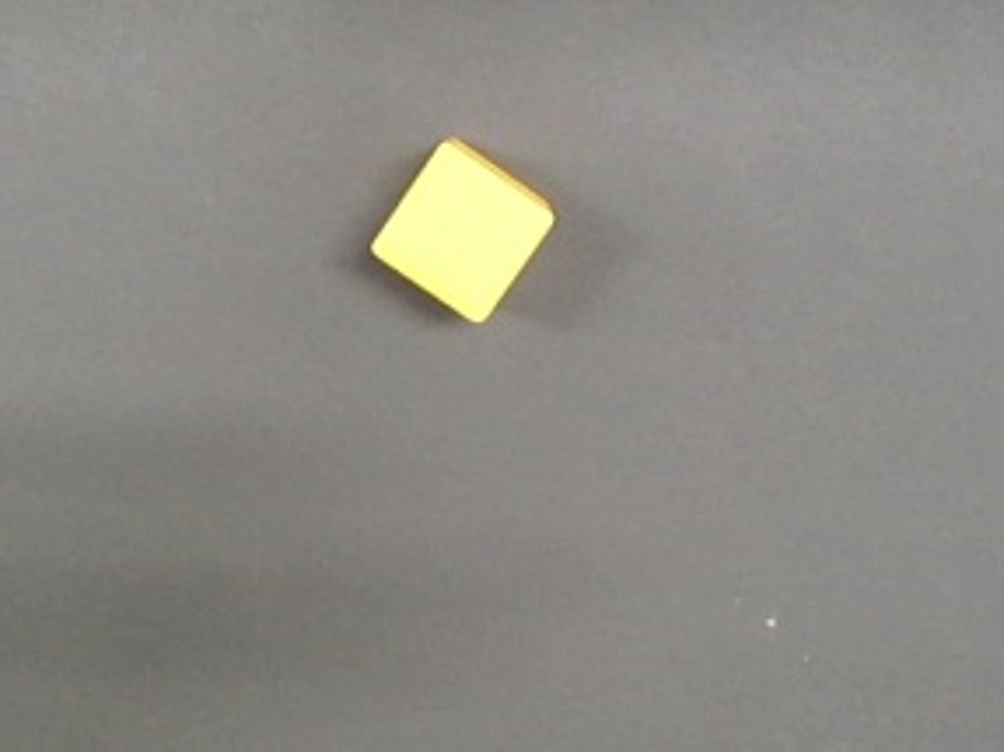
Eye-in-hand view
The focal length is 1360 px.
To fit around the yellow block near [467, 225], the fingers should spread 5.0 cm.
